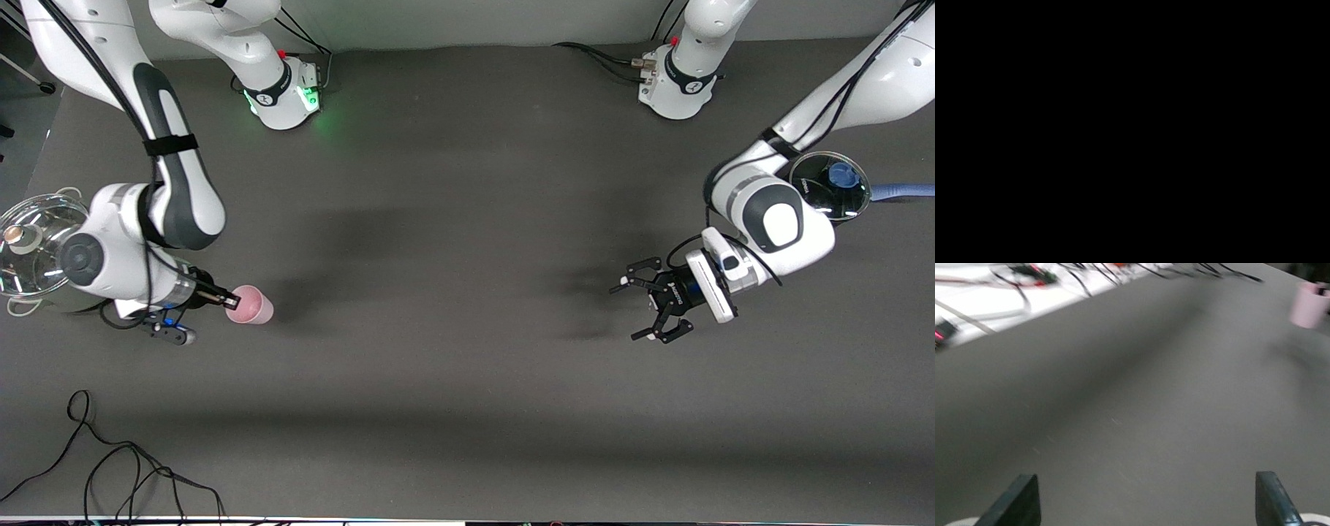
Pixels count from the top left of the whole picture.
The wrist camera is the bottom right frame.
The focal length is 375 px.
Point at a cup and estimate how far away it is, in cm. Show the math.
Pixel: (1310, 305)
Endpoints: (1297, 325), (1323, 283)
Span in pixels = sqrt((1323 - 1297)^2 + (325 - 283)^2) = 49 px
Real span ≈ 12.7 cm
Distance = focal length * real span / span in pixels = 375 * 12.7 / 49 = 97.2 cm
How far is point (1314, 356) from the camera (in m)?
0.83
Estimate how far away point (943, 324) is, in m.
0.53
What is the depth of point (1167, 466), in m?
0.43
